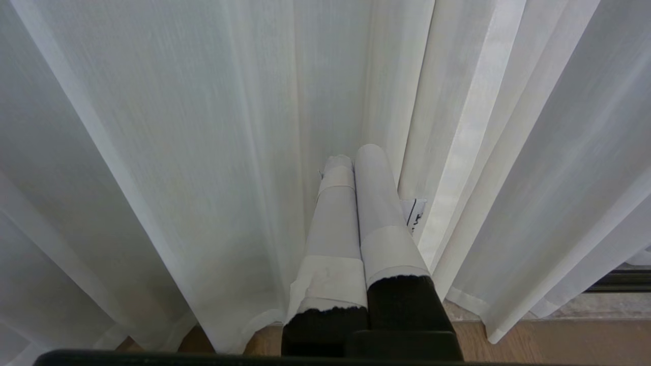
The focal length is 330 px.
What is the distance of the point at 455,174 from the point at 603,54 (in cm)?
25.2

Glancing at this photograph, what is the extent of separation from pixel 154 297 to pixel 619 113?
941 mm

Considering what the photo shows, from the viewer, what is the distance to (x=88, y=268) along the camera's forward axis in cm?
60.0

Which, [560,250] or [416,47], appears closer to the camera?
[416,47]

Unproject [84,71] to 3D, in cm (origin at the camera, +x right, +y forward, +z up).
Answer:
(-25.7, 34.3, 11.9)

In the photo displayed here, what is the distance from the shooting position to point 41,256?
55.3 cm

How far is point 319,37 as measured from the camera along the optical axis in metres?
0.37

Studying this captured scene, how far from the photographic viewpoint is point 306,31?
0.37 meters

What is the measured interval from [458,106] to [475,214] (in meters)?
0.19

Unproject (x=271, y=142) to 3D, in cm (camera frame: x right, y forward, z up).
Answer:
(-8.0, 47.4, 6.1)

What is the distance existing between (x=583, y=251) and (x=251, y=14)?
2.266ft

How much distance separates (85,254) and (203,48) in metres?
0.45

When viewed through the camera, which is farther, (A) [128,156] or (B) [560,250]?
(B) [560,250]

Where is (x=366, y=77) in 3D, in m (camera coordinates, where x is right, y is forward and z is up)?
(0.046, 0.383, 0.125)

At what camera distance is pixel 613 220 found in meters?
0.55

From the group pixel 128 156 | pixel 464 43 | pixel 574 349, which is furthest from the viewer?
pixel 574 349

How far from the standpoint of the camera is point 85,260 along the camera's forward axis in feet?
1.92

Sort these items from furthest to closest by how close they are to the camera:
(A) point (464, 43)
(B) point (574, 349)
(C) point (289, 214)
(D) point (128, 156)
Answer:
(B) point (574, 349), (C) point (289, 214), (D) point (128, 156), (A) point (464, 43)

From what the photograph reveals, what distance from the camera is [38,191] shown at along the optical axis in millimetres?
471

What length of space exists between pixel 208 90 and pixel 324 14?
0.570ft

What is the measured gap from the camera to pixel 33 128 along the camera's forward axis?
1.373 feet

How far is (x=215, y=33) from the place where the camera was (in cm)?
36.9

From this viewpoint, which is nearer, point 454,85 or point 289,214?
point 454,85
